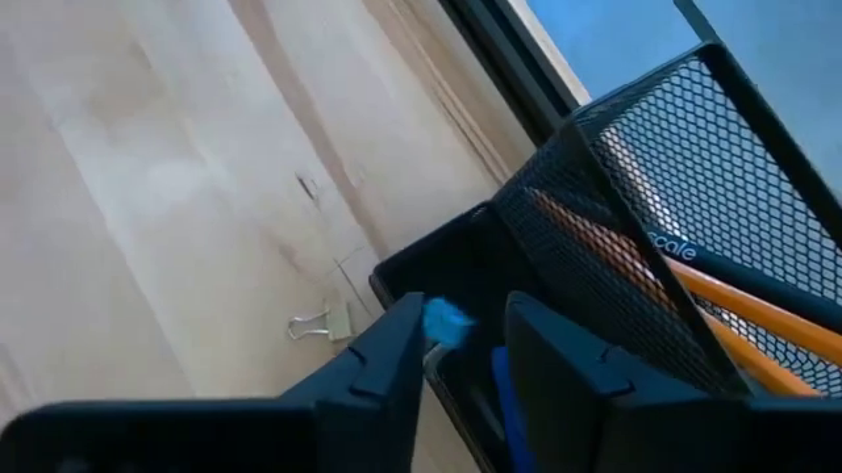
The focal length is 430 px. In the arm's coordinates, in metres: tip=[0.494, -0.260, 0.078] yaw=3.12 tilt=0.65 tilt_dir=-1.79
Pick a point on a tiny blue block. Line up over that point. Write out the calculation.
Tiny blue block: at (445, 319)
Spot straight below the gripper: (428, 329)
Gap right in the image ≈ 0.007 m
Gap up in the image ≈ 0.003 m
Image right, in the arm's axes = (cos(yaw), sin(yaw)) = (cos(3.12), sin(3.12)) = (-1.000, 0.022)
Image up, in the arm's axes = (-sin(yaw), cos(yaw)) = (-0.022, -1.000)
Move = gap right · image right + gap up · image up = 0.007 · (-1.000, 0.022) + 0.003 · (-0.022, -1.000) = (-0.007, -0.003) m
Target = tip + move = (0.494, -0.260) + (-0.007, -0.003) = (0.487, -0.263) m
Distance to move = √((-0.007)² + (-0.003)²) = 0.008 m
Lined up before moving (within 0.02 m)? 0.008 < 0.02, so yes
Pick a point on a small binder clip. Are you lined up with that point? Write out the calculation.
Small binder clip: at (321, 323)
Spot straight below the gripper: (428, 329)
Gap right in the image ≈ -0.043 m
Gap up in the image ≈ 0.001 m
Image right, in the arm's axes = (cos(yaw), sin(yaw)) = (cos(3.12), sin(3.12)) = (-1.000, 0.022)
Image up, in the arm's axes = (-sin(yaw), cos(yaw)) = (-0.022, -1.000)
Move = gap right · image right + gap up · image up = -0.043 · (-1.000, 0.022) + 0.001 · (-0.022, -1.000) = (0.043, -0.002) m
Target = tip + move = (0.494, -0.260) + (0.043, -0.002) = (0.537, -0.262) m
Distance to move = √(0.043² + (-0.002)²) = 0.043 m
Lined up (within 0.02 m)? 0.043 ≥ 0.02, so no
